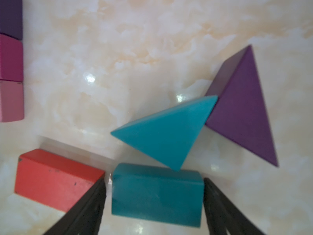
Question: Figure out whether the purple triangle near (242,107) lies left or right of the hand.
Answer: Right

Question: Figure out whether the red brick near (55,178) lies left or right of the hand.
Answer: Left

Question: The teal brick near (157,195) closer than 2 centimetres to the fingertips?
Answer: Yes

